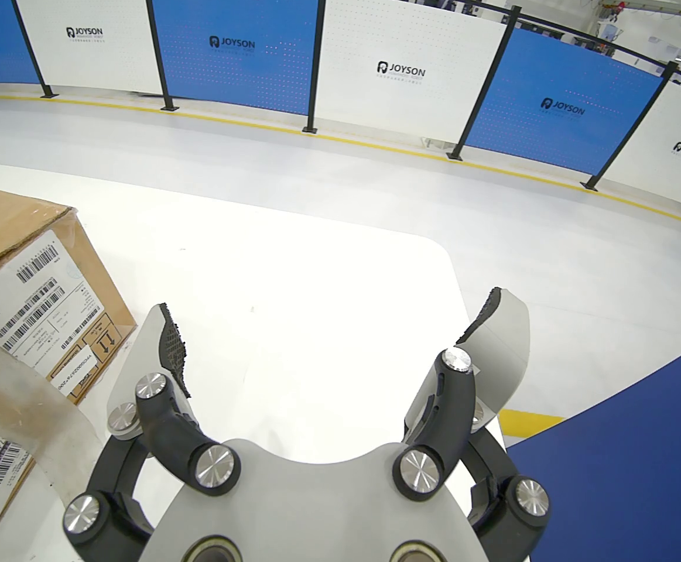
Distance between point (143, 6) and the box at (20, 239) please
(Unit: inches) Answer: 121.9 inches
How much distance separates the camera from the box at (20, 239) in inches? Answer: 6.9 inches
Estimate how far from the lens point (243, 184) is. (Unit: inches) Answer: 70.2 inches
